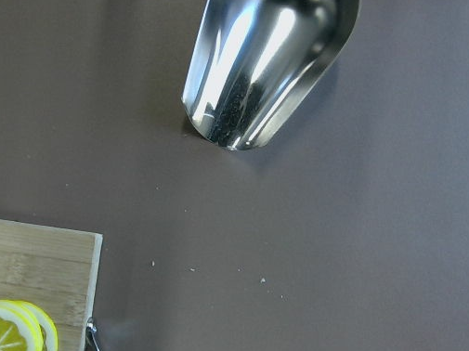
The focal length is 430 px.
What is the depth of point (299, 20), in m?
0.298
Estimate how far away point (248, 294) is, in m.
0.314
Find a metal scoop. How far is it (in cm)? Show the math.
Position in the image: (274, 50)
Endpoints: (197, 35), (325, 71)
Size in the image = √((325 - 197)² + (71 - 35)²) = 133 px
True size ≈ 9.0 cm
Depth = focal length · true size / size in the image = 430 · 9.0 / 133 = 29.1 cm
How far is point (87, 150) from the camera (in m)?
0.322
